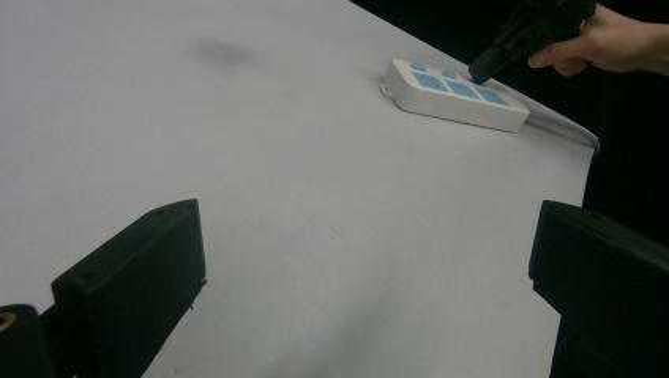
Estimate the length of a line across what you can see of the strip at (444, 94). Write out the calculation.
Actual span ~ 17.0 cm
Endpoints: (384, 79), (528, 117)
Span in the image = sqrt((528 - 384)**2 + (117 - 79)**2) = 149 px
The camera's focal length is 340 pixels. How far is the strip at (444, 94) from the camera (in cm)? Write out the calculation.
Depth = focal length * actual span / span in the image = 340 * 17.0 / 149 = 38.8 cm
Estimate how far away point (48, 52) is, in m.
0.246
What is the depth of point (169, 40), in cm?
31.3
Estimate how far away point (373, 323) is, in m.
0.169
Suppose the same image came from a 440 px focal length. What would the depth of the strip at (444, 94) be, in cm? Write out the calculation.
Depth = focal length * actual span / span in the image = 440 * 17.0 / 149 = 50.2 cm
